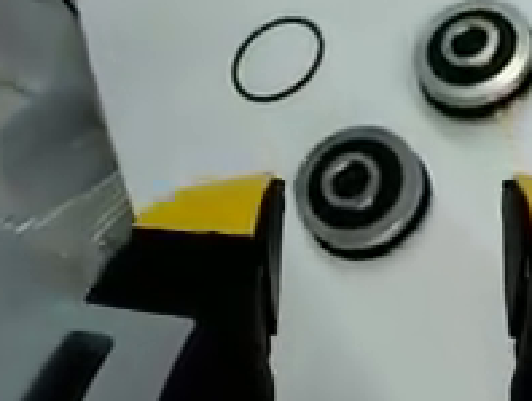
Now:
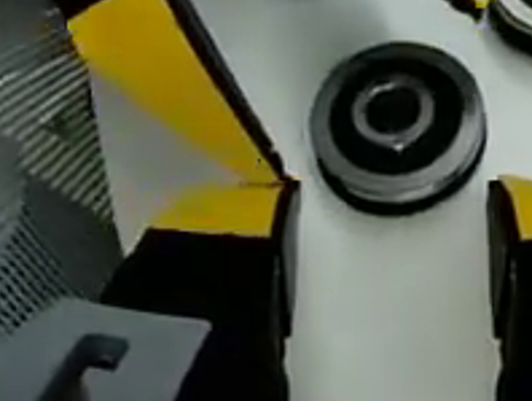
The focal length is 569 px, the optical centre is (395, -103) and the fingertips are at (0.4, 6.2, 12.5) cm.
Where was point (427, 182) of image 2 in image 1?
[385, 230]
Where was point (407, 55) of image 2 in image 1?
[357, 137]
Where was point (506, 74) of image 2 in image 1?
[439, 134]
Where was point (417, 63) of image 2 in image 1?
[365, 142]
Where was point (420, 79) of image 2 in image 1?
[368, 154]
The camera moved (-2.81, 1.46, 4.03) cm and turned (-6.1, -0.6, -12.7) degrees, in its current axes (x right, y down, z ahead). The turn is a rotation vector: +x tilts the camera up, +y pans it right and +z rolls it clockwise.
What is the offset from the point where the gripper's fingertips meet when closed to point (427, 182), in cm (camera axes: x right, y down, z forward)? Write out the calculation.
Same point in image 1: (385, 230)
Lens distortion: too large to triangulate
Depth ≈ 11.5 cm
Right of the camera ≈ 0.7 cm
Down from the camera ≈ 6.3 cm
Offset = (right, down, depth) − fingertips = (0.7, 6.3, 11.5) − (0.4, 6.2, 12.5) = (0.3, 0.1, -1.0) cm
Between the fingers? yes
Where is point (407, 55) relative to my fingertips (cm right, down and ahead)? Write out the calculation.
Same point in image 1: (357, 137)
Lens distortion: too large to triangulate
Depth ≈ 13.8 cm
Right of the camera = (x − centre x) × depth / focal length = (407 − 395) × 13.8 / 569 = 0.3 cm
Down from the camera = (y − centre y) × depth / focal length = (55 − (-103)) × 13.8 / 569 = 3.8 cm
Offset = (right, down, depth) − fingertips = (0.3, 3.8, 13.8) − (0.4, 6.2, 12.5) = (-0.1, -2.4, 1.3) cm
Between the fingers? no
